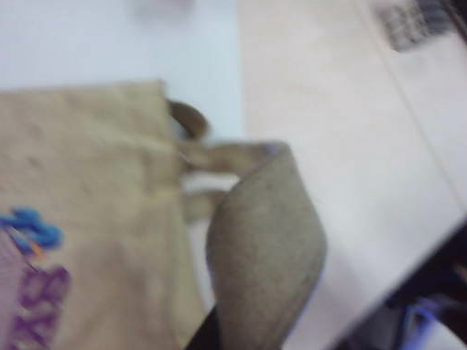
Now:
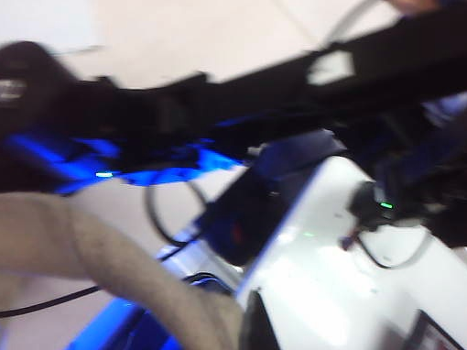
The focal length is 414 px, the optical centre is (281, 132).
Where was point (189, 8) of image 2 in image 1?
[332, 116]
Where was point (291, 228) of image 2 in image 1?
out of view
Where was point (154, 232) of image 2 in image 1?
out of view
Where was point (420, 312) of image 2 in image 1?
out of view
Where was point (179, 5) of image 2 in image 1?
[324, 111]
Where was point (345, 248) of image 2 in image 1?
out of view
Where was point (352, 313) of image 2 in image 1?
out of view
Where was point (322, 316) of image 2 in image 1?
out of view
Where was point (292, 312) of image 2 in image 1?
out of view
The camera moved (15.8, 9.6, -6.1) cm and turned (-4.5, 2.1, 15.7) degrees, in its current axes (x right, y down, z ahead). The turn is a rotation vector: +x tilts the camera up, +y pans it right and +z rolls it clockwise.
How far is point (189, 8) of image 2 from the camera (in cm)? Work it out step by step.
In image 1: (332, 116)
Lens distortion: small
With the camera's turn undone = (332, 116) rotated by (4.5, -2.1, -15.7) degrees = (306, 73)
Shift in x = 306 - 189 = 117 px
Pixels from centre = 306 - 281 = 25 px
Depth = (focal length × move right - pixels from centre × move ahead) / shift = (414 × 15.8 - 25 × (-6.1)) / 117 = (6541.2 - (-152.5)) / 117 = 6693.7 / 117 = 57.2 cm
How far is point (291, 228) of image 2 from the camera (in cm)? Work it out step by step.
In image 1: out of view, so can't triangulate
Estimated depth ≈ 52.5 cm
